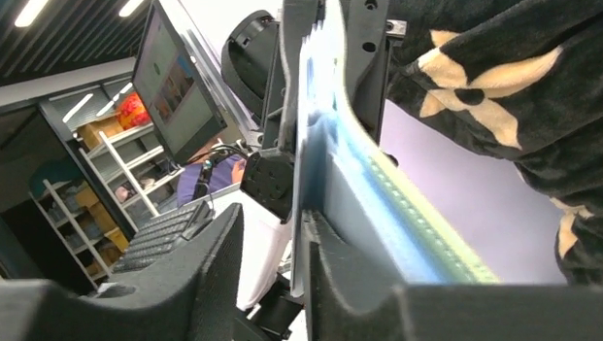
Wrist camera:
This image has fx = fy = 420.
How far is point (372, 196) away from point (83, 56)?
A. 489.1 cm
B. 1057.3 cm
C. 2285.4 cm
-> A
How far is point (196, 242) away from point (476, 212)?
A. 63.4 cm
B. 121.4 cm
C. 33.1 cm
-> A
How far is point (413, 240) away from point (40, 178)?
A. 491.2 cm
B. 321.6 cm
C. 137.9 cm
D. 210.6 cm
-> A
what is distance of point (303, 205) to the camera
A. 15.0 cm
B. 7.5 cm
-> A
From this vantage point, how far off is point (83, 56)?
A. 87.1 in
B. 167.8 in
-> B
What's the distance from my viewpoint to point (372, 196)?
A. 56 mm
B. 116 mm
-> B
